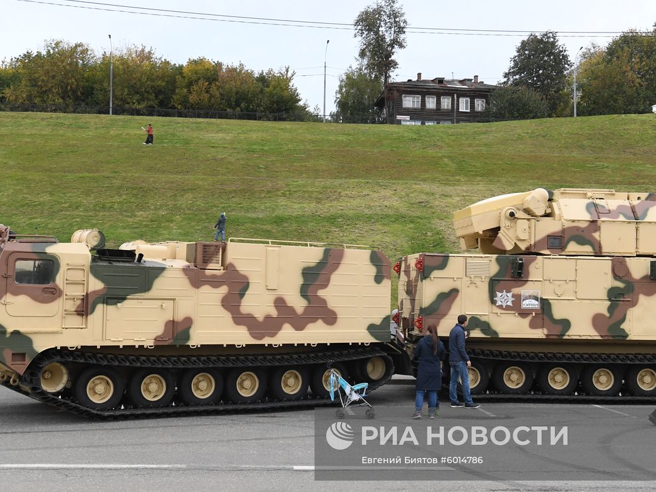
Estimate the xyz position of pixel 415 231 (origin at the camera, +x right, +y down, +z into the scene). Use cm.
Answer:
(316, -52, 2763)

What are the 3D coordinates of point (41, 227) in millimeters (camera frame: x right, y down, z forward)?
(-10012, -657, 26350)

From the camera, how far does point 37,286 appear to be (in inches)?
466

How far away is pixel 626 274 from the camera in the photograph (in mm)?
15441

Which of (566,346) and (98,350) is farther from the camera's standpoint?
(566,346)

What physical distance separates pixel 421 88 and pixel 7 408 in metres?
64.9

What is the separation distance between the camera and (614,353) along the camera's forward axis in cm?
1565

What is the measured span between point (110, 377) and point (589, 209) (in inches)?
402

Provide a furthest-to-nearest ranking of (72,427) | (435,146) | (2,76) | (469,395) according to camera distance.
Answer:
(2,76) > (435,146) > (469,395) > (72,427)

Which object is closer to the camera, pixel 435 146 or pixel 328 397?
pixel 328 397

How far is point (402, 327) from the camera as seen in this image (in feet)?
52.7

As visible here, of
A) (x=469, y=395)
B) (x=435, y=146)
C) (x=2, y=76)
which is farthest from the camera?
(x=2, y=76)

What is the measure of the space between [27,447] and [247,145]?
33702 mm

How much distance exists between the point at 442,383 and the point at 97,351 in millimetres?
6672

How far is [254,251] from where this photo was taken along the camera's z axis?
13408 millimetres

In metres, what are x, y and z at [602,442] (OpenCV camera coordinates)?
(3.84, 2.75, 10.66)

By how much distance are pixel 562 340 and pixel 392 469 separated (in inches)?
300

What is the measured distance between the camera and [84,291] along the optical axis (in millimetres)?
12105

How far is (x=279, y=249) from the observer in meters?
13.6

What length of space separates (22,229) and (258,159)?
15.2 m

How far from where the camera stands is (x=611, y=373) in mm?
15304

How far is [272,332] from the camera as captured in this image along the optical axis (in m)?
13.4

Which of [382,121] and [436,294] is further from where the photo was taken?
[382,121]
